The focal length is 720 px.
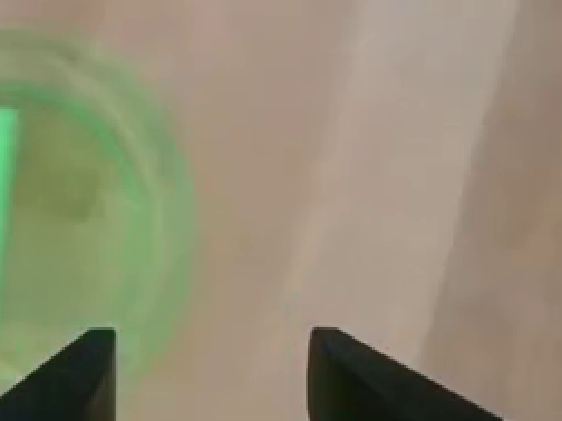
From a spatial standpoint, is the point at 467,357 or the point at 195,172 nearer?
the point at 467,357

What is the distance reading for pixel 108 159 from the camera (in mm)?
249

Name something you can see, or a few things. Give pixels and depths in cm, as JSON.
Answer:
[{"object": "lime plate", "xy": [68, 241], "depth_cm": 24.0}]

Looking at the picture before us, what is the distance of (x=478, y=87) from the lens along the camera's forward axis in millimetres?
250

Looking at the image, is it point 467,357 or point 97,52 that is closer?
point 467,357

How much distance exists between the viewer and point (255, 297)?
23.2 centimetres

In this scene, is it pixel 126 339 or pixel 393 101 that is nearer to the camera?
pixel 126 339

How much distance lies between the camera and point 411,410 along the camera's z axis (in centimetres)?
8.0

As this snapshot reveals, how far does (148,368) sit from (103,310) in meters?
0.03

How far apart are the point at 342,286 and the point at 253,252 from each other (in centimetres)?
3.0

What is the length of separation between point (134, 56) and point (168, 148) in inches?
1.54

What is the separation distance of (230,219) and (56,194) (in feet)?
0.20

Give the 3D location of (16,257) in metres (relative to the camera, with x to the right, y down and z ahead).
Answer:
(-0.091, 0.016, 0.239)

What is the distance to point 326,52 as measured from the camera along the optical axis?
0.845 ft

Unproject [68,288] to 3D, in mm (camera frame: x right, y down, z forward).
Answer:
(-72, 26, 235)

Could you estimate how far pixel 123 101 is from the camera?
0.26m

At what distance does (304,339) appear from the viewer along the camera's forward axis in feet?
0.74

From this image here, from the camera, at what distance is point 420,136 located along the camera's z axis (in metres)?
0.25
